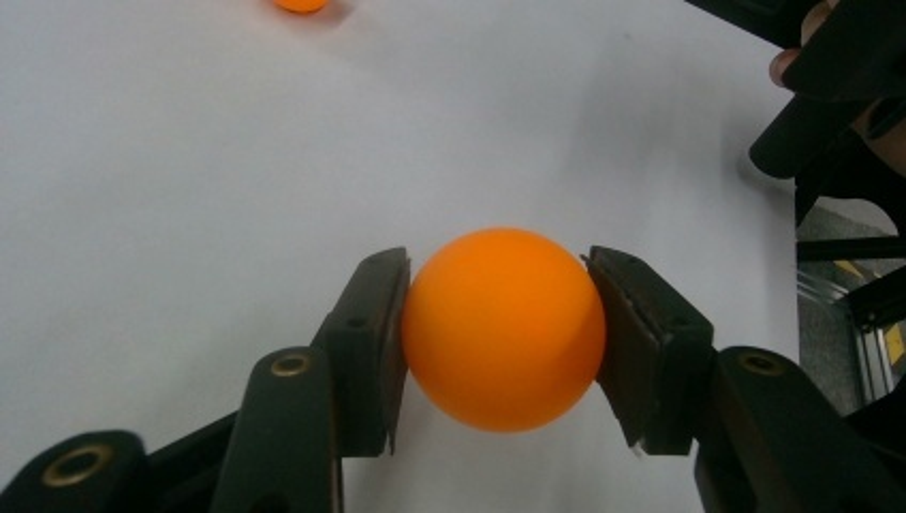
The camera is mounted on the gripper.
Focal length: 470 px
Input: how wide would u say the ball is
Use a full sentence.
Output: The width of the ball is 1.4 inches.
